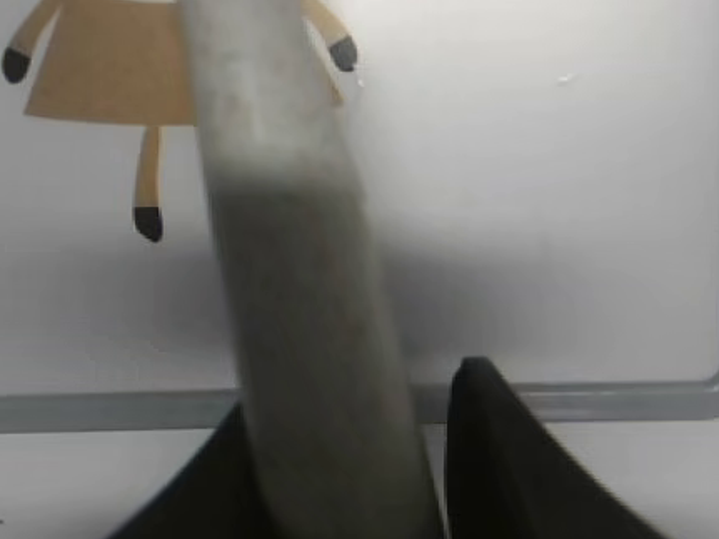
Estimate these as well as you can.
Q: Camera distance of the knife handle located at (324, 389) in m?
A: 0.086 metres
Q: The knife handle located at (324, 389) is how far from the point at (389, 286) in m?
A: 0.078 metres
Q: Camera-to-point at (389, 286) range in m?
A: 0.163 metres
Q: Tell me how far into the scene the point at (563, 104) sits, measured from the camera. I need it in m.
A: 0.153 metres
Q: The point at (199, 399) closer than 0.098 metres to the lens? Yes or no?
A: No
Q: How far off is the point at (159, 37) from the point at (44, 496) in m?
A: 0.103 metres
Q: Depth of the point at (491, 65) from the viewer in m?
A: 0.153 metres
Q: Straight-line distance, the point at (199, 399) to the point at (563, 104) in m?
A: 0.094 metres
